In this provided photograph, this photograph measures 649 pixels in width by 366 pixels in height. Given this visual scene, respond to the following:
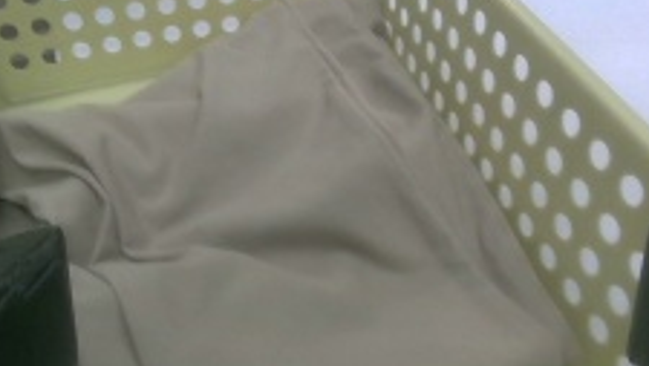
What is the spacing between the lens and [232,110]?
25.1cm

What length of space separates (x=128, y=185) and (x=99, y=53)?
3.98 inches

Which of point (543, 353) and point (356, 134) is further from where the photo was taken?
point (356, 134)

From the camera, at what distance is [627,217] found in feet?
0.589

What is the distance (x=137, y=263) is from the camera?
0.214 metres

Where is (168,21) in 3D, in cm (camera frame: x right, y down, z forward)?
(-7.7, -7.9, 30.6)

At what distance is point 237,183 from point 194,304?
0.207 feet

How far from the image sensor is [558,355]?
189 mm

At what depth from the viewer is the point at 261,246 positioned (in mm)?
224

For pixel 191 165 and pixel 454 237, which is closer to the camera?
pixel 454 237

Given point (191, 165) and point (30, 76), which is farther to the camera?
point (30, 76)

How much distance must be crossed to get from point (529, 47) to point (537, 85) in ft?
0.042

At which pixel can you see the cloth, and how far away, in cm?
[284, 301], 20.0 cm

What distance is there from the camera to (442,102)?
0.270 metres

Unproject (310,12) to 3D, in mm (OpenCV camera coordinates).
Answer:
(-7, -79, 295)

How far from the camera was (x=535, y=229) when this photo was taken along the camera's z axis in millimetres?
219

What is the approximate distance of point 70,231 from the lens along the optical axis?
0.699 ft
